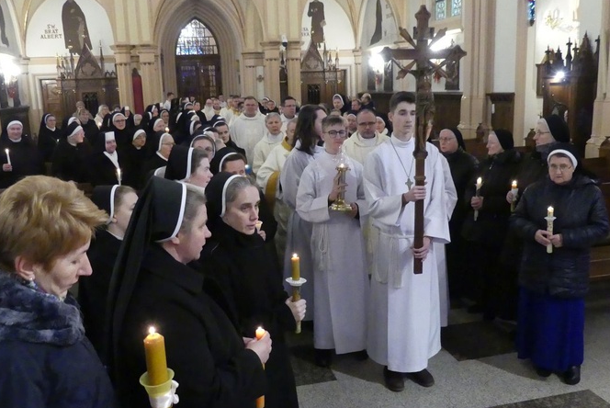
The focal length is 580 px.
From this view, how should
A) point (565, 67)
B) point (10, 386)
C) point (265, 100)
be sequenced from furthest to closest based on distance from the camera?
point (265, 100) → point (565, 67) → point (10, 386)

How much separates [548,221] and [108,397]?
319 cm

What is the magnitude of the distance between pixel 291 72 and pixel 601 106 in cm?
1107

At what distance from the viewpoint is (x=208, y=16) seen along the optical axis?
28.5 metres

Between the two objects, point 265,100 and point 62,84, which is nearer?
point 265,100

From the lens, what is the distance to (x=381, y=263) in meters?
4.17

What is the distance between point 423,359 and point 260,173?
263 centimetres

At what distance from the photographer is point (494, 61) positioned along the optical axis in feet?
46.2

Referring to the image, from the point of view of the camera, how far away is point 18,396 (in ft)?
4.35

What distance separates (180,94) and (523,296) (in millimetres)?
26854

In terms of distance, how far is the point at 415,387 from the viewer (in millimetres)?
4178

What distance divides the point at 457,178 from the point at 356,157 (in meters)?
1.17

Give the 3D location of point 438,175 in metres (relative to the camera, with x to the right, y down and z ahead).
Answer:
(0.95, -0.20, 4.12)

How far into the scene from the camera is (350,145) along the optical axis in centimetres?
643

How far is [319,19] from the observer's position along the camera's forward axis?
2557 centimetres

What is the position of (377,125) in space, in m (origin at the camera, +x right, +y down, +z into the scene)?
(0.91, -0.99, 7.36)

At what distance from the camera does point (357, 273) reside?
15.0ft

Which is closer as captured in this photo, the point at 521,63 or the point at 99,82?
the point at 521,63

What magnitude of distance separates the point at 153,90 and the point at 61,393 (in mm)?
19568

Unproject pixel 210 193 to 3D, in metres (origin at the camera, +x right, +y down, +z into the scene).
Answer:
(-0.44, -0.05, 2.68)

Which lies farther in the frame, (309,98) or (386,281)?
(309,98)

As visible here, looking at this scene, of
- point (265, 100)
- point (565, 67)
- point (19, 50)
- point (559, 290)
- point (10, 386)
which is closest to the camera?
point (10, 386)

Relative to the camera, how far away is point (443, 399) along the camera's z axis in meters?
3.98
